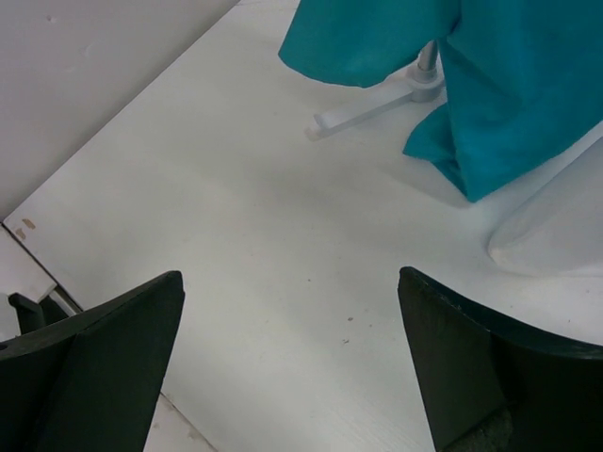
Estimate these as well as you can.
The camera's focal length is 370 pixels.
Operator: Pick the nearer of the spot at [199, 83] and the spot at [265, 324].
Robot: spot at [265, 324]
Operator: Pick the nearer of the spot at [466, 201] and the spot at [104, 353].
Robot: spot at [104, 353]
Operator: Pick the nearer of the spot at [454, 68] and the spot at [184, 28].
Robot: spot at [454, 68]
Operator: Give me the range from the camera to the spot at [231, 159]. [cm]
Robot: 56.8
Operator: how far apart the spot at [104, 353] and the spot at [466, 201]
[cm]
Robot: 47.8
